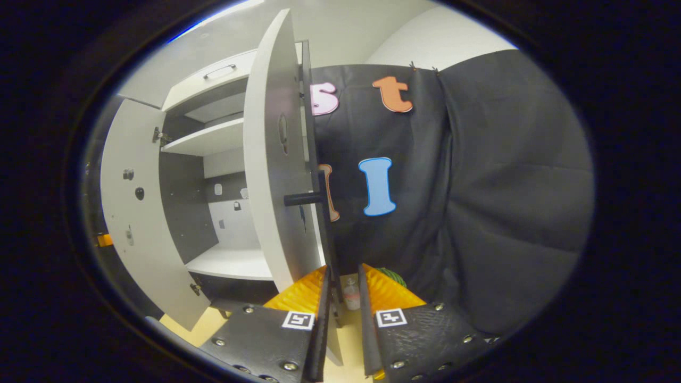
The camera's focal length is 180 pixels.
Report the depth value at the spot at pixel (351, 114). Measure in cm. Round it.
69cm from the camera.

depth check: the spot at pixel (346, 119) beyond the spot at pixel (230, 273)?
yes

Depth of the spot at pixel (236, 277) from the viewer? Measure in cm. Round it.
About 38cm from the camera.

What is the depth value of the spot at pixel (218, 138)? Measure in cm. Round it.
39cm, roughly.

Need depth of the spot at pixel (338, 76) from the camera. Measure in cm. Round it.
The spot at pixel (338, 76) sits about 66cm away.

